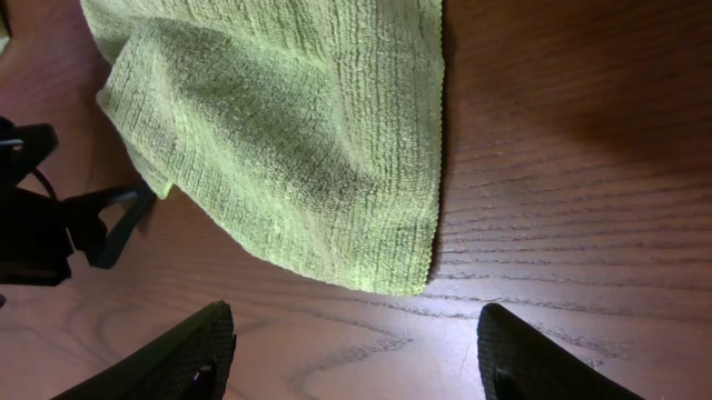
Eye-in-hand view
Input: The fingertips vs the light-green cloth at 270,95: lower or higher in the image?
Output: lower
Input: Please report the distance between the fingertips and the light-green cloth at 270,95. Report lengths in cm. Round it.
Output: 15 centimetres
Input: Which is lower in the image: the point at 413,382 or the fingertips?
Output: the point at 413,382
